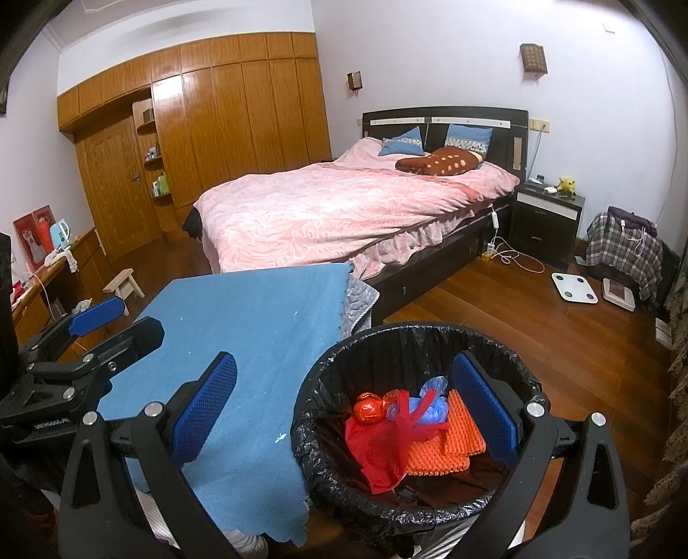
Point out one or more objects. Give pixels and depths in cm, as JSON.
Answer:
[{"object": "bin", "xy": [326, 434], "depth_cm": 30.7}, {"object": "red bag", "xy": [379, 451], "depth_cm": 34.8}]

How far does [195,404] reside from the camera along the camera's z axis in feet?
0.243

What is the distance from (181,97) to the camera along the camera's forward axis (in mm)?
2059

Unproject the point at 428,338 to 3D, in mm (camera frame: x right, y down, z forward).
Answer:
(143, 96, 430)

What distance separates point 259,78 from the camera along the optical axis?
2483 millimetres

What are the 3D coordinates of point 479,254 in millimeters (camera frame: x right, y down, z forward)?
(888, -180, 1584)

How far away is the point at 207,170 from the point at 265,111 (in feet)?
3.478

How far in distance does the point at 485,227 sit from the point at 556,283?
1.916 feet

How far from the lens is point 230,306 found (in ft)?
1.914

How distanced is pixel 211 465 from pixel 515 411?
0.370 m

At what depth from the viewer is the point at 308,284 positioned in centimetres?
62.6

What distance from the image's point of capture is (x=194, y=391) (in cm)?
7.8

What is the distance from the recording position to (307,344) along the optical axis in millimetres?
458

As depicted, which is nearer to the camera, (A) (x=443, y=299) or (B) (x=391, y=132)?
(A) (x=443, y=299)

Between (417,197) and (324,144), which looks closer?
(417,197)

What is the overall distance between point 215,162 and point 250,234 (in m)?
2.567

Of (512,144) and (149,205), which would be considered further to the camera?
(149,205)

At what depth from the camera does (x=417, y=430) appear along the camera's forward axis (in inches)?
13.11
